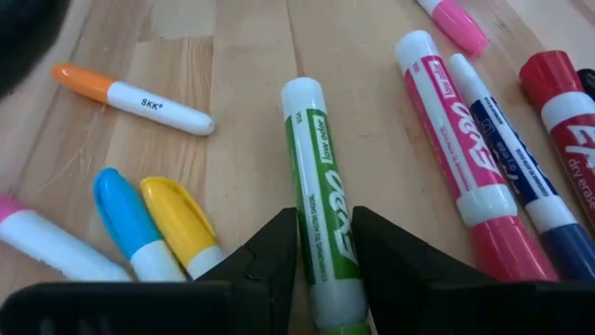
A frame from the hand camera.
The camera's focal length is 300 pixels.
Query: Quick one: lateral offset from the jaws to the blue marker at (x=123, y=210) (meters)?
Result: left: 0.061 meters
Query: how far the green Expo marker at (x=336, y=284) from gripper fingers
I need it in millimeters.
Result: 35 millimeters
